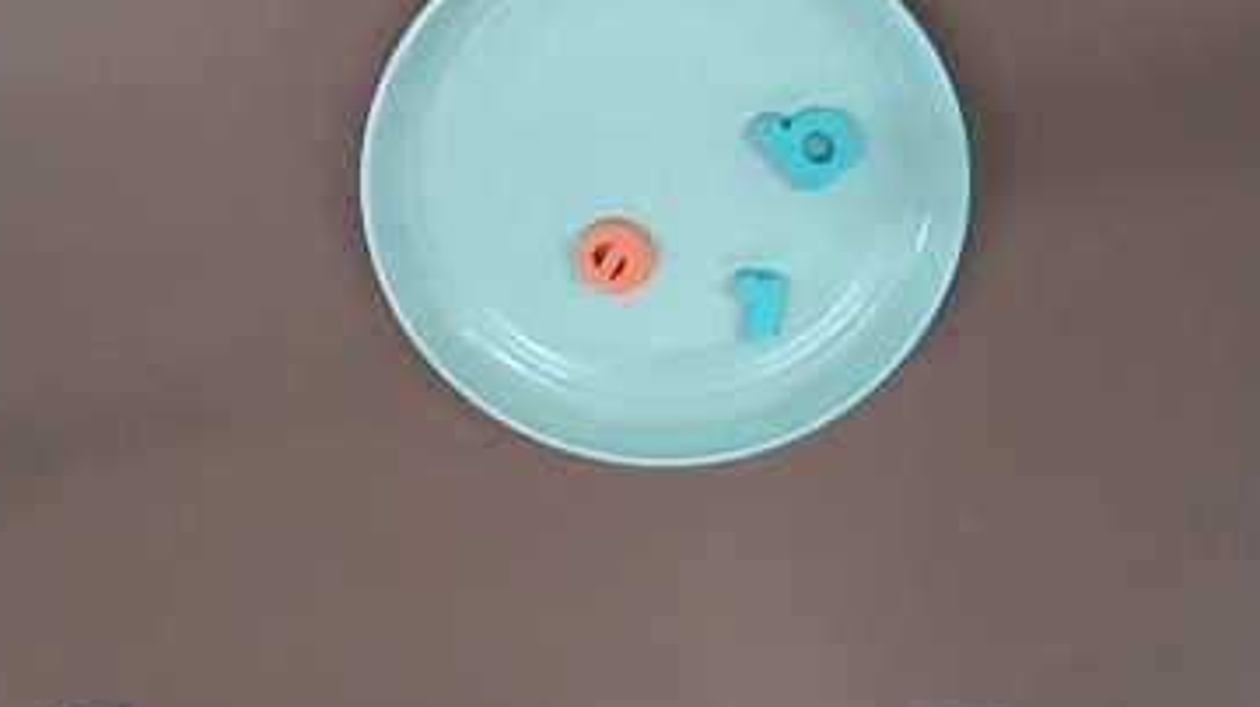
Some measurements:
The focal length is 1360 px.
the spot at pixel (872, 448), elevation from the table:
0.0 cm
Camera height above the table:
43.7 cm
